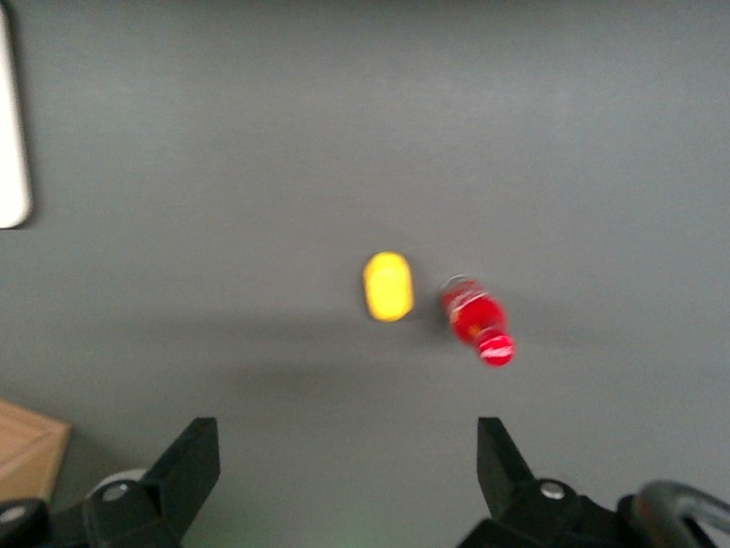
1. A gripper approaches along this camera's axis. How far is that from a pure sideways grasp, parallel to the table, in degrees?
about 79 degrees
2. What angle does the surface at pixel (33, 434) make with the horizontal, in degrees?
about 79 degrees
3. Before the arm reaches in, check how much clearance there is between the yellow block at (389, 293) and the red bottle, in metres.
about 0.03m
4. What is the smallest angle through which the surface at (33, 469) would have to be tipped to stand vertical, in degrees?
about 7 degrees
